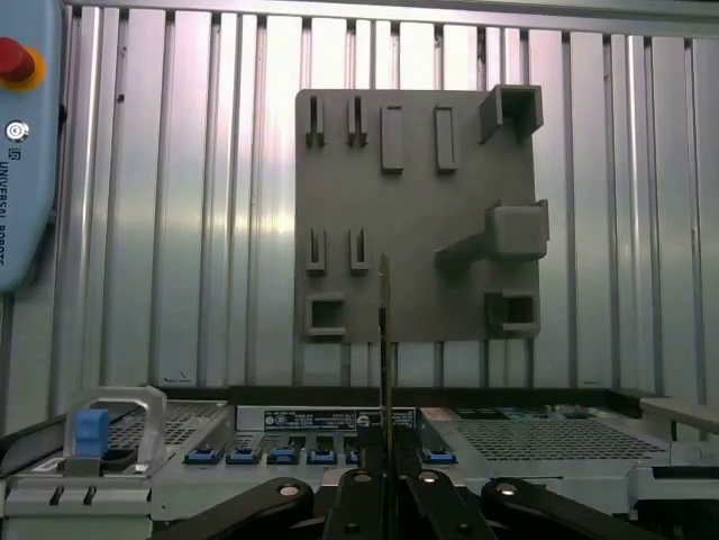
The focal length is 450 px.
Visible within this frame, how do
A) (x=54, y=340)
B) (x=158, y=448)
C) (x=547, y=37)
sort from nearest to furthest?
(x=158, y=448)
(x=54, y=340)
(x=547, y=37)

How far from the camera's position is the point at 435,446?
0.285 m

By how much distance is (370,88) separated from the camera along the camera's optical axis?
0.395m

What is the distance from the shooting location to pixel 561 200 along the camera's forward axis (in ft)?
1.303

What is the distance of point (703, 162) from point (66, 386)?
1.951 ft

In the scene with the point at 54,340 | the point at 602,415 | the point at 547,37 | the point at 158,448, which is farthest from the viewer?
the point at 547,37

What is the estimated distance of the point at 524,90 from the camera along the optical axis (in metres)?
0.355

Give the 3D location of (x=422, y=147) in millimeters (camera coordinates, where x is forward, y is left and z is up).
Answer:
(383, -56, 111)

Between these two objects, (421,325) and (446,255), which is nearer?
(446,255)

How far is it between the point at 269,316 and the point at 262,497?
0.277 meters

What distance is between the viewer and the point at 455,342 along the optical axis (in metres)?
0.381

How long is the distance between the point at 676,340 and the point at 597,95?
234 mm

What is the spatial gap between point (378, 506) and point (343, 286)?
274 mm

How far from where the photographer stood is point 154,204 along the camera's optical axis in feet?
1.232

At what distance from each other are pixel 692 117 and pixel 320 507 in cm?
48.7

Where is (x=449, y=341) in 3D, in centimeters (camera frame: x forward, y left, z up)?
(38.0, -7.9, -5.5)

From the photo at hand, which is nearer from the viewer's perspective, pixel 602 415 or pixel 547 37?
pixel 602 415

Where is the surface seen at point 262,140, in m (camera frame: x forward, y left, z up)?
(0.386, 0.083, 0.118)

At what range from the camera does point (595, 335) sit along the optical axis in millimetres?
389

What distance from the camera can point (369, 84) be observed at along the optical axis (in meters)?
0.395

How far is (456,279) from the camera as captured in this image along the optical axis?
0.379 meters

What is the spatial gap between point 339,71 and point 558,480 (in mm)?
353

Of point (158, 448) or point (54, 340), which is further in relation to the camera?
point (54, 340)
